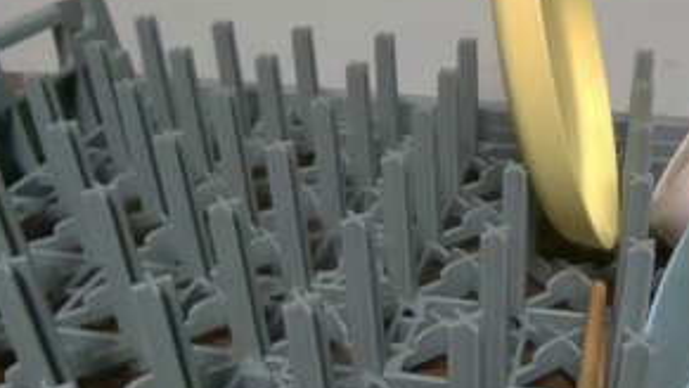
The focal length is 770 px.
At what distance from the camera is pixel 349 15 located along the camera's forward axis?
24.33 inches

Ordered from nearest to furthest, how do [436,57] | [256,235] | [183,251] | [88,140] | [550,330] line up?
[550,330], [183,251], [256,235], [88,140], [436,57]

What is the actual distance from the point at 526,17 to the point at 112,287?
0.21m

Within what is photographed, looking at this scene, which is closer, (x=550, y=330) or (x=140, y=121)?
(x=550, y=330)

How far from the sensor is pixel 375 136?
530mm

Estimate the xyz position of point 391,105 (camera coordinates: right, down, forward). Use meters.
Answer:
(0.034, -0.059, 0.520)

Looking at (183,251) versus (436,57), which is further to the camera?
(436,57)

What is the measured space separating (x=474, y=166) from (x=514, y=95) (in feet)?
0.65

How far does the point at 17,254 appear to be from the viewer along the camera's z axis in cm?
36.9

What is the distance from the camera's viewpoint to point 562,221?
12.91 inches

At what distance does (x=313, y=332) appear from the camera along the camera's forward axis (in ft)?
0.83

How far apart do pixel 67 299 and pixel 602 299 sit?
26.1 centimetres

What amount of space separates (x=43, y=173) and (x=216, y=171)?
0.328ft

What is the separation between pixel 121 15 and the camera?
2.232 ft

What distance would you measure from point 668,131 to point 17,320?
40.0cm

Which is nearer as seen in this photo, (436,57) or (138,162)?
(138,162)

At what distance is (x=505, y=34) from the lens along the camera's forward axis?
29.7 centimetres

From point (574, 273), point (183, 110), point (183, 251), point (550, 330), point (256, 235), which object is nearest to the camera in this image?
point (550, 330)

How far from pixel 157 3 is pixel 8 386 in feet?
1.27

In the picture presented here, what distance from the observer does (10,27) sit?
20.14 inches

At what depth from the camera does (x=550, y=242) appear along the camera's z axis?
0.39 m

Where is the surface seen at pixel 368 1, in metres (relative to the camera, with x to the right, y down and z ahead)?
(0.021, -0.148, 0.608)

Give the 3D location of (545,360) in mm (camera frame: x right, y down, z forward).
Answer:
(88, 73, 324)
